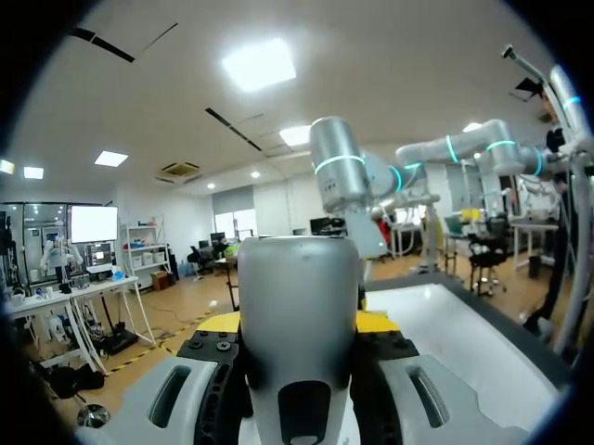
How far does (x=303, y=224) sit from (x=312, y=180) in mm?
1196

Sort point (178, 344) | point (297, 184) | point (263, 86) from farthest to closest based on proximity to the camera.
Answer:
1. point (297, 184)
2. point (263, 86)
3. point (178, 344)

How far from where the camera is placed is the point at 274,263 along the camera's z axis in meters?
0.068

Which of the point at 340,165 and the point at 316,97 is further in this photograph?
the point at 316,97

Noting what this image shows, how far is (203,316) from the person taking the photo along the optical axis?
2.196 m

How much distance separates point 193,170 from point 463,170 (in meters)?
6.480

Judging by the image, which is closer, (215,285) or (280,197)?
(215,285)

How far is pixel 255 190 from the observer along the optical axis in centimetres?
532.9

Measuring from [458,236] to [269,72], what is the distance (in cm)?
266.7

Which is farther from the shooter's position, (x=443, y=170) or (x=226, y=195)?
(x=226, y=195)

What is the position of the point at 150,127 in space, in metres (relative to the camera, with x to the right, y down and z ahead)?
(-2.020, -1.367, 1.786)

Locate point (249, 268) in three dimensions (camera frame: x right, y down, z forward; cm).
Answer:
(-2.0, 1.5, 7.2)

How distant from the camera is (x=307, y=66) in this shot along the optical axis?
1504 mm

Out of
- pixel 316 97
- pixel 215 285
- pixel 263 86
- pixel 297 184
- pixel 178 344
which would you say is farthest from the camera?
pixel 297 184

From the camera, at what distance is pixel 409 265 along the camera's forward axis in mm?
3223

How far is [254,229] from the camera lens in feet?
17.650

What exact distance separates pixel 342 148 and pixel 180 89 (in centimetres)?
216.0

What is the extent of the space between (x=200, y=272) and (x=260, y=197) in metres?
2.697

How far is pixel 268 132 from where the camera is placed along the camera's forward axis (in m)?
2.915

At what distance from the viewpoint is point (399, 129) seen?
9.789 feet

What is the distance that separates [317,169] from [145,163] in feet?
12.990

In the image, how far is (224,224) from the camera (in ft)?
18.121

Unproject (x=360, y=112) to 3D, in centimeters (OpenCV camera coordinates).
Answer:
(89.7, -177.5, 251.7)
